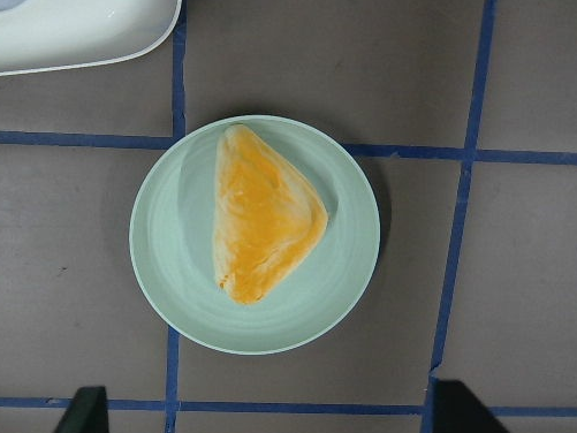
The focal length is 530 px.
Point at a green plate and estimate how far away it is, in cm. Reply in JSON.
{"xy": [172, 219], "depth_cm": 43.4}
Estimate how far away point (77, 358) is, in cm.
46.9
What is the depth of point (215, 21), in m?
0.407
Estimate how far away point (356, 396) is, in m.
0.487
